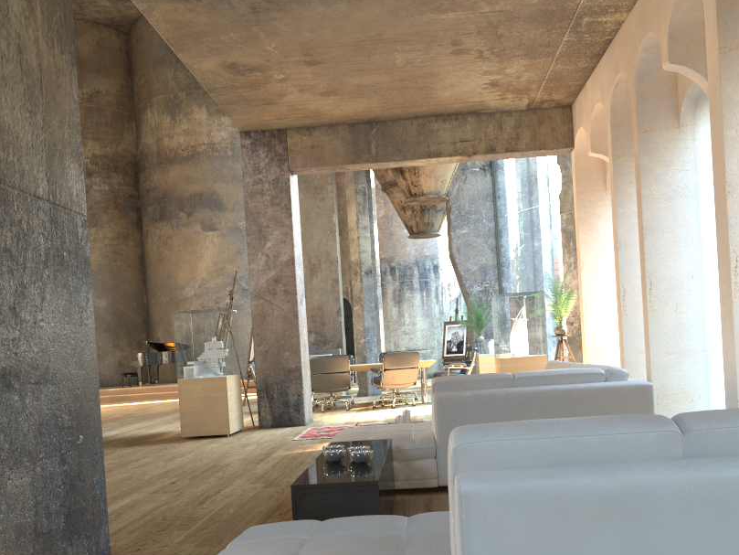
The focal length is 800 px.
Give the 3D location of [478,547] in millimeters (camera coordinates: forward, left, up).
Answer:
(1655, -231, -572)

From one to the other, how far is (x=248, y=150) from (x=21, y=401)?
25.8 ft

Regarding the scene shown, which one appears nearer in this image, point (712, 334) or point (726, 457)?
point (726, 457)

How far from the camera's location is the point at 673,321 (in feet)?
24.1

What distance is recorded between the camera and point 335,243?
17517 mm

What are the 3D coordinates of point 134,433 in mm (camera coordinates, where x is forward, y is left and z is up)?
(10747, 3182, -2114)

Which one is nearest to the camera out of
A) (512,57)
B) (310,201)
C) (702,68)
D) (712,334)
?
(702,68)

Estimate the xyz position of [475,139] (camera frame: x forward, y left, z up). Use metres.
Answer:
(10.48, -1.35, 1.74)

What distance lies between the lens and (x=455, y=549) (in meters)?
1.83

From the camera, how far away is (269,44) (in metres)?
7.86

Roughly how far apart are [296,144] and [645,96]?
464cm

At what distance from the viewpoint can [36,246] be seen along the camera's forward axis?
335cm

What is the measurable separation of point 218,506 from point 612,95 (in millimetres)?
5892

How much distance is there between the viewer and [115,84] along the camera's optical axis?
2615cm

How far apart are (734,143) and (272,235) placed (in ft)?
20.7

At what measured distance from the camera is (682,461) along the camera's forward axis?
1712 millimetres

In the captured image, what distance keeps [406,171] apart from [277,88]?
6.05 meters

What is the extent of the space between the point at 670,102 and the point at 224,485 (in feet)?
17.1

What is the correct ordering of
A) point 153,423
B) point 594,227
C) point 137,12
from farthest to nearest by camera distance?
1. point 137,12
2. point 153,423
3. point 594,227

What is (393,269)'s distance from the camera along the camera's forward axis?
2389cm

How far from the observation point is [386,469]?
401 centimetres

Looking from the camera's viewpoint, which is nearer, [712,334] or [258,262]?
[258,262]

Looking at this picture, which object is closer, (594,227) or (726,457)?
(726,457)
